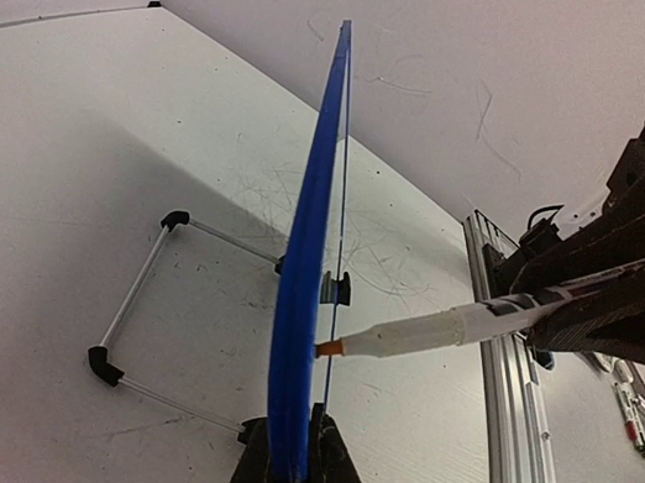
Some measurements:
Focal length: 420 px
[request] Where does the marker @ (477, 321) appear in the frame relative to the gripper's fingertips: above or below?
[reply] Above.
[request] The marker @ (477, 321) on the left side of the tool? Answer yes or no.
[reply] No.
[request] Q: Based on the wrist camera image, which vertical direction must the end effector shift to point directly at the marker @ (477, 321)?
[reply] Up.
